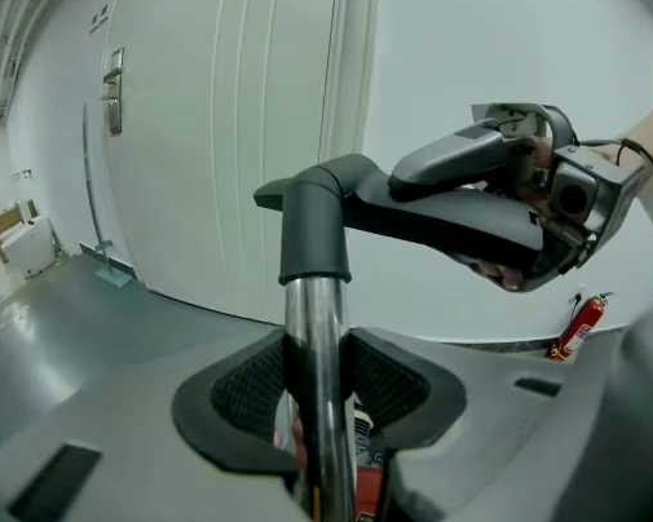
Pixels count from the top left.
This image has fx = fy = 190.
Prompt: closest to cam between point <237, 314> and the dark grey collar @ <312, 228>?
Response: The dark grey collar @ <312, 228>.

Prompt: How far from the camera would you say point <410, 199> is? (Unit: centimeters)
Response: 10.6 centimeters.

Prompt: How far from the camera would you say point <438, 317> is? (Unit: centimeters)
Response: 69.7 centimeters.

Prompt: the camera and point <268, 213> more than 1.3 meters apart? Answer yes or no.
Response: No.

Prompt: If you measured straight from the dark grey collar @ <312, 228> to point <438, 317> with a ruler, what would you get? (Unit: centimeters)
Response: 78.1 centimeters.

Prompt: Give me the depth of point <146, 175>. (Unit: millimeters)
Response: 509 millimeters.

